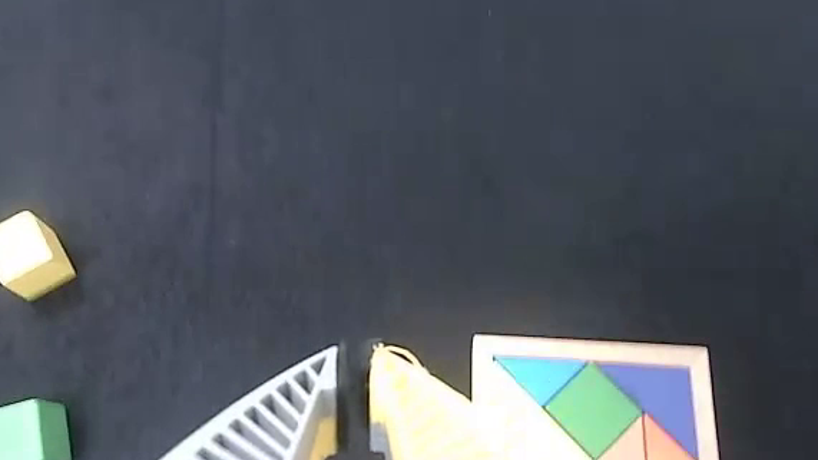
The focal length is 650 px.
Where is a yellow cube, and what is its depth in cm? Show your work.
Location: (26, 254)
Edge pixels: (6, 220), (46, 293)
Apparent span = sqrt((46 - 6)^2 + (293 - 220)^2) = 83 px
True span: about 4.6 cm
Distance from the camera = focal length * true span / apparent span = 650 * 4.6 / 83 = 36.0 cm
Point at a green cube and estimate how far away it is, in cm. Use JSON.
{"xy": [25, 437], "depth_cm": 32.8}
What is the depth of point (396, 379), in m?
0.12
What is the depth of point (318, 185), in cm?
39.4
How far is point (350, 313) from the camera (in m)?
0.36
